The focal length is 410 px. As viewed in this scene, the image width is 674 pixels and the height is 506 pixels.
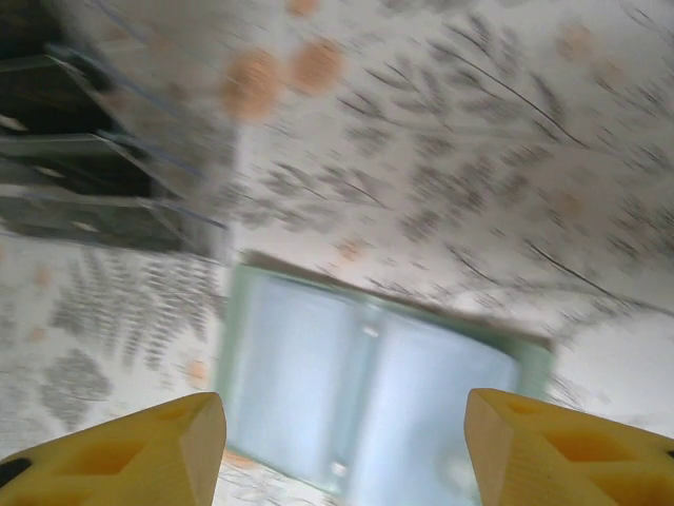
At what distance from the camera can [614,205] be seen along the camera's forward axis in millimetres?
162

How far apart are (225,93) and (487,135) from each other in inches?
5.81

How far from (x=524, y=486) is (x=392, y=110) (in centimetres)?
16.9

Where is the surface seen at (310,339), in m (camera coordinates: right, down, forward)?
(-0.016, 0.045, 0.214)

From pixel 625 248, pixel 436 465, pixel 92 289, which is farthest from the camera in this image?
pixel 92 289

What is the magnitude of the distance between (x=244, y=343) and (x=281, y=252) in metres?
0.056

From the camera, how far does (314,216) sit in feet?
0.700

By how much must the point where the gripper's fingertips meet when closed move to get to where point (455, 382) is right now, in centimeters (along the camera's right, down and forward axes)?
(5.1, 2.3, 9.2)

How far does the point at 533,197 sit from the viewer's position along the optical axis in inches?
6.82

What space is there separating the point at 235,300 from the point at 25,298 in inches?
7.63

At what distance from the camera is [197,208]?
243 millimetres

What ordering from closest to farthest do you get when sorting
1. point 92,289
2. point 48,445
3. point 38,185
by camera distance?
point 48,445 < point 38,185 < point 92,289

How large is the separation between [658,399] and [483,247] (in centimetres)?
8.7

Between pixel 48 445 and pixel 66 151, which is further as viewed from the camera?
pixel 66 151

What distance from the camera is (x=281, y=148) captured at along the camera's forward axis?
0.221m

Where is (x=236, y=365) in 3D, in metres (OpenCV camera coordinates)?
(-0.058, 0.063, 0.231)

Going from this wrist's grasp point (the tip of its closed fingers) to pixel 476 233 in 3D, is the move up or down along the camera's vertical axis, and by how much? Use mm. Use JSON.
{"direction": "up", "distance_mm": 44}

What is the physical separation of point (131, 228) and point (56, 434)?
0.182 m

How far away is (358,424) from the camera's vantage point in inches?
7.98

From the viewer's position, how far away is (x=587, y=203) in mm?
166

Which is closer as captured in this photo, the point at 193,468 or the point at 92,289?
the point at 193,468

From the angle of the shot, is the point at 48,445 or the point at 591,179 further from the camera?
the point at 591,179

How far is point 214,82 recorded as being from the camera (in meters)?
0.239

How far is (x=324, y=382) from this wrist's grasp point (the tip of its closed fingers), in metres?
0.121

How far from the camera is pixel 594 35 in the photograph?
0.165 metres

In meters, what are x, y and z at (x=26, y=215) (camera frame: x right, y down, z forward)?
(-0.207, -0.024, 0.268)

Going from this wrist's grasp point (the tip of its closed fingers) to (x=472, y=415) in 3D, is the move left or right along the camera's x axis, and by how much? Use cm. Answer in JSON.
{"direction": "right", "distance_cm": 2.8}
